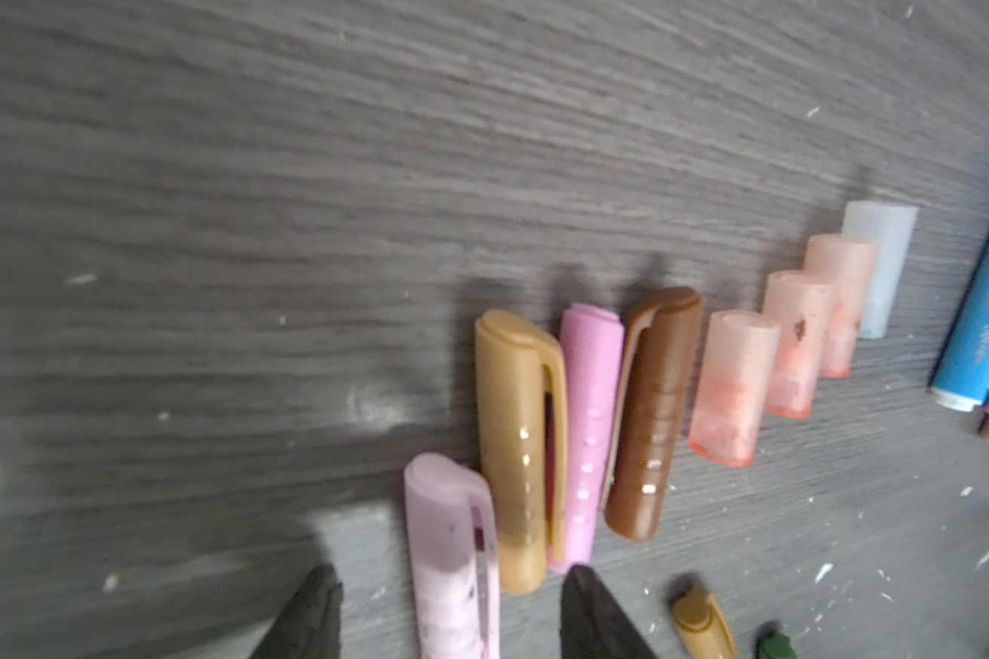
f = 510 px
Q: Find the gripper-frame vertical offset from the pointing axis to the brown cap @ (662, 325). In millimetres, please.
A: The up/down move of the end effector in its own frame that lines it up with the brown cap @ (662, 325) is 35 millimetres up.
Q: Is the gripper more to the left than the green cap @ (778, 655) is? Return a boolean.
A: true
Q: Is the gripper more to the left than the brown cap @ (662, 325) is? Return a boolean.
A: true
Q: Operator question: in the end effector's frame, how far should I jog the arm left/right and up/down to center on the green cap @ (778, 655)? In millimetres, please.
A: Go 129 millimetres to the right and 111 millimetres down.
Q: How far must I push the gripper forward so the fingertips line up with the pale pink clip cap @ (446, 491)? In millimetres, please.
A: Estimated 7 millimetres.
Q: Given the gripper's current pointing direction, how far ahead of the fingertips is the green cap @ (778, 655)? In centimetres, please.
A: Estimated 5.5 centimetres.
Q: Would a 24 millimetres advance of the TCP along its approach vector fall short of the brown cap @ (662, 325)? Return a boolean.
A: true
